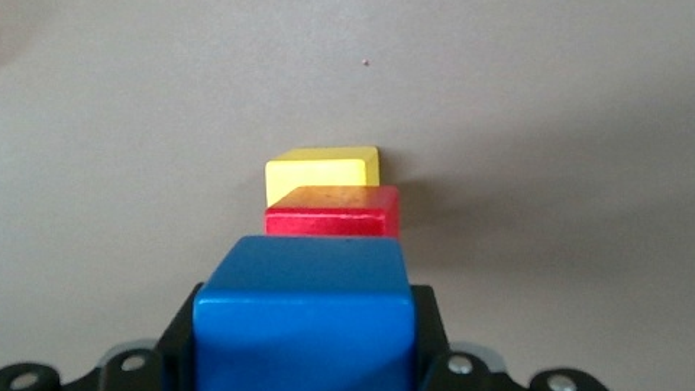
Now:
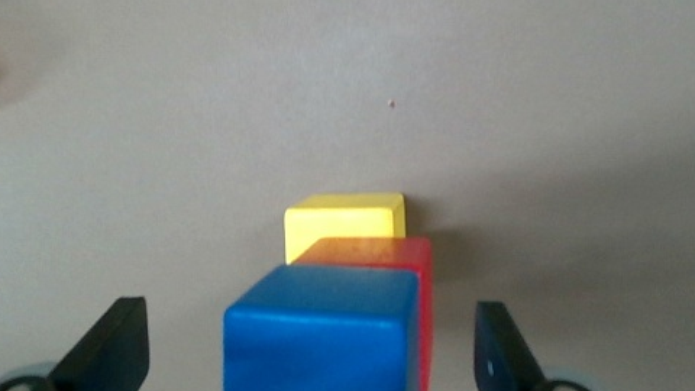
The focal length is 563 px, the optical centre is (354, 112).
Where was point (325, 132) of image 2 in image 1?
[303, 90]
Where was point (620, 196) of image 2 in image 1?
[576, 147]
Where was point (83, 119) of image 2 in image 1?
[73, 80]
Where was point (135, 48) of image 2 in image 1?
[121, 11]
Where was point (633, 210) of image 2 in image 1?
[588, 160]
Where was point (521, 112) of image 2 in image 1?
[487, 69]
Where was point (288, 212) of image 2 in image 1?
[269, 164]
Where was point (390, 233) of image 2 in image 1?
[362, 182]
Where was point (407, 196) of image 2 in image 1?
[381, 149]
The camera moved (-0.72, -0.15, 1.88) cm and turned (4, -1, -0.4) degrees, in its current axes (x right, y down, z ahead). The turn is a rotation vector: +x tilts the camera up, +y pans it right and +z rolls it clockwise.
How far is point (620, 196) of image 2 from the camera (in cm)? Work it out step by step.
In image 1: (576, 147)
Lens distortion: small
Corrected for the turn = (576, 147) rotated by (-4, 1, 0.4) degrees = (589, 189)
Shift in x = 589 − 620 = -31 px
Pixels from centre = 589 − 354 = 235 px
Depth = (focal length × move right − pixels from centre × move ahead) / shift = (563 × (-0.72) − 235 × 1.88) / (-31) = (-405.36 − 441.8) / (-31) = -847.16 / (-31) = 27.3 cm
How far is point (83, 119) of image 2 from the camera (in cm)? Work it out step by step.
In image 1: (73, 80)
Lens distortion: small
Corrected for the turn = (73, 80) rotated by (-4, 1, 0.4) degrees = (86, 118)
Shift in x = 86 − 83 = 3 px, too small to triangulate
Depth by eye ≈ 32.8 cm
